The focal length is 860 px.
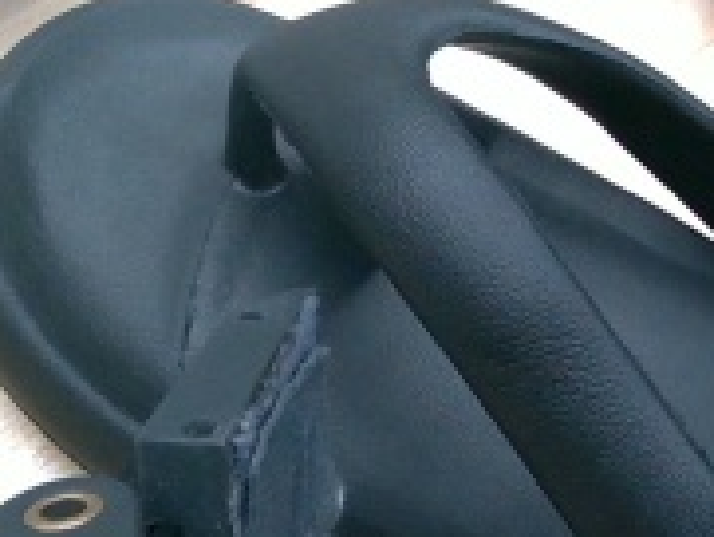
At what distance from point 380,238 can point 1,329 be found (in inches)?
2.87

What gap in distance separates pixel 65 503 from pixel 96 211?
11.1 cm

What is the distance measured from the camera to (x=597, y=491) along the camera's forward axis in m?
0.126

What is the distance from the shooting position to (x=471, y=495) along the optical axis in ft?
0.487

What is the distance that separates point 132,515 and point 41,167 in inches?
4.84

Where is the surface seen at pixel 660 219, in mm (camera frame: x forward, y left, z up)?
(183, -67, 11)

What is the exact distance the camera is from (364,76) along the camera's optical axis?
14.7 cm

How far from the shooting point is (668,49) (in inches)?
10.06

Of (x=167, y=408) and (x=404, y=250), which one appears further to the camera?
(x=404, y=250)

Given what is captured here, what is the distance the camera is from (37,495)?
0.073m

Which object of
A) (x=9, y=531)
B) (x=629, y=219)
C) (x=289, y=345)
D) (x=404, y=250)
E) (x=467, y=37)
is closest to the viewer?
(x=9, y=531)

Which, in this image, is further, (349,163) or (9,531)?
(349,163)

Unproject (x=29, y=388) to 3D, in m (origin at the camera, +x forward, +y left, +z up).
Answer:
(0.158, 0.058, -0.022)

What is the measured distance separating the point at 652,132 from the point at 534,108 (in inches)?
2.67

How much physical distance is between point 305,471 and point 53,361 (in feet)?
0.269

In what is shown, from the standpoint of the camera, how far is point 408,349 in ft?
0.548

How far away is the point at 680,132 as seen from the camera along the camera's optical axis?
167mm

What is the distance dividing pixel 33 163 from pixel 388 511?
0.098 meters

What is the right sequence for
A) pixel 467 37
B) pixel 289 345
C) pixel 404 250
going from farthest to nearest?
pixel 467 37 → pixel 404 250 → pixel 289 345

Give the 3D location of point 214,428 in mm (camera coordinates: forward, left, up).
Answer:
(74, 12, -14)

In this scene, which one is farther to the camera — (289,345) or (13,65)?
(13,65)

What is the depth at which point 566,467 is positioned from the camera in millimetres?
127

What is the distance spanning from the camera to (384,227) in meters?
0.136
